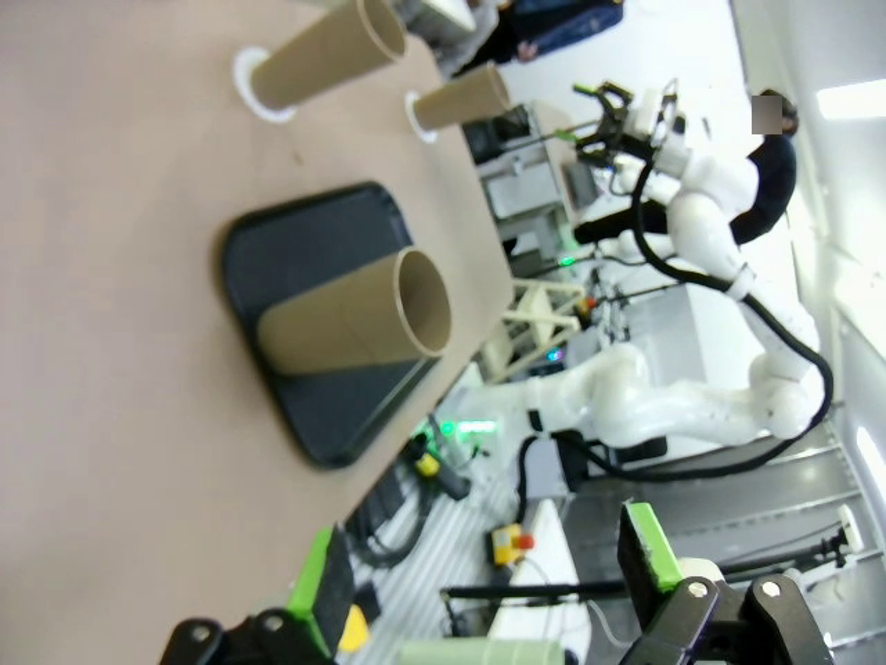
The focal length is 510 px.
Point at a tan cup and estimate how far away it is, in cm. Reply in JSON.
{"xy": [380, 315], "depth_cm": 35.5}
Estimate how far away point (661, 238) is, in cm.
208.6
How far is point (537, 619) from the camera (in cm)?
106.0
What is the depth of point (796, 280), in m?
3.294
